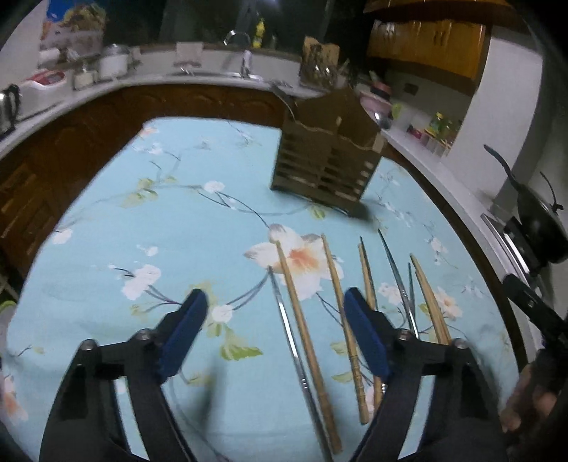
The spot at 346,109 is how far from the camera?
Answer:
28.7 centimetres
Along the viewing direction, how far away is the spot at 168,70?
Answer:
124.1 centimetres
i need the depth for the spot at 126,312
Answer:
15.7 centimetres
Estimate the camera's range to the spot at 248,50.
Answer:
116.2 centimetres
Camera distance of the spot at 398,339?
Answer:
6.6 centimetres
Could you check which is nearer to the camera, the spot at 376,105 or the spot at 405,373?
Answer:
the spot at 405,373
Please compute the straight-line distance between the spot at 168,70 and the spot at 376,105.
Answer:
165.6 centimetres
